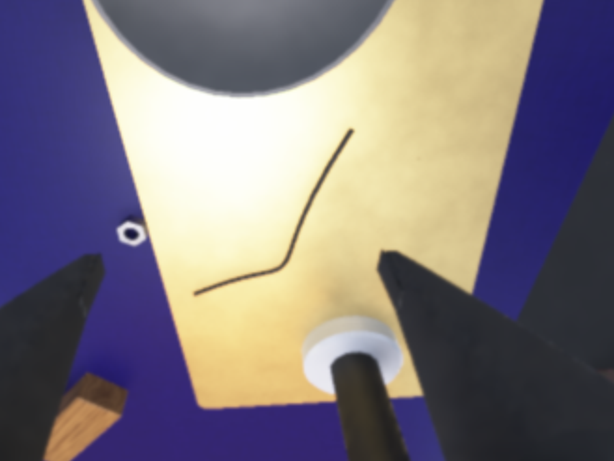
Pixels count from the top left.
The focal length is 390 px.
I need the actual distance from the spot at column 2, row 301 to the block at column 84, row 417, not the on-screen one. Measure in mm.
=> 144 millimetres
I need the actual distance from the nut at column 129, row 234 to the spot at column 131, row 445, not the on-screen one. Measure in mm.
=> 317 millimetres
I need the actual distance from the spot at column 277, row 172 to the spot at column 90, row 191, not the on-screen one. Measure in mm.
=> 139 millimetres
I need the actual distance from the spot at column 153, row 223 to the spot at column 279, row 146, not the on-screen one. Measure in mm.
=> 114 millimetres
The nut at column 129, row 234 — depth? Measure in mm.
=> 289 millimetres
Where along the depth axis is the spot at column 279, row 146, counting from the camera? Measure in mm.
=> 266 millimetres
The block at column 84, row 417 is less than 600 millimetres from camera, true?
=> yes
